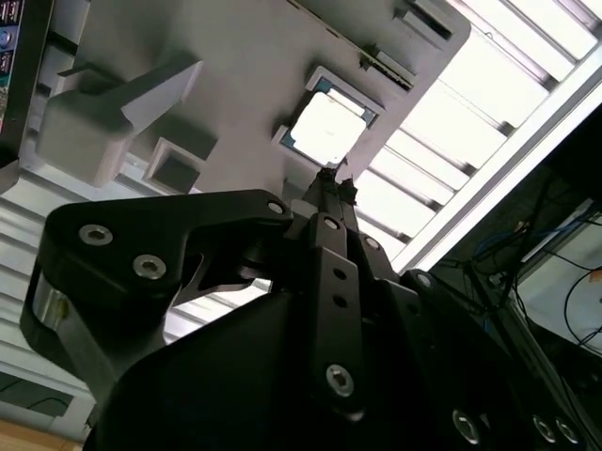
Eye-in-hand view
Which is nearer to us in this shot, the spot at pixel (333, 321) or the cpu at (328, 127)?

I'd say the spot at pixel (333, 321).

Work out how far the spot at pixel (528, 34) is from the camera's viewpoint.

The depth is 24.7 centimetres.

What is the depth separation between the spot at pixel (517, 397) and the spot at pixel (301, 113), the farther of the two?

It's 17.8 centimetres farther away.

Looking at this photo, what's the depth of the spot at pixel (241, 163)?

Roughly 29.4 centimetres.

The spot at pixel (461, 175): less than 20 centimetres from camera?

no

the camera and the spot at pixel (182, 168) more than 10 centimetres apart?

yes

